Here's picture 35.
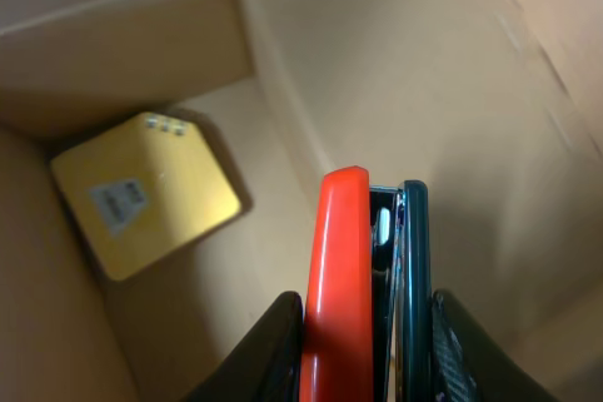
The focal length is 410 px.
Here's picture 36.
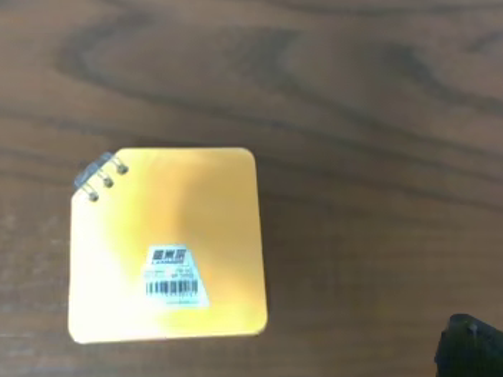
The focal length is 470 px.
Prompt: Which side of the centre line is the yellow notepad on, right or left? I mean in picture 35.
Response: left

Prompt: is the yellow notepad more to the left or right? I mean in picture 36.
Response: left

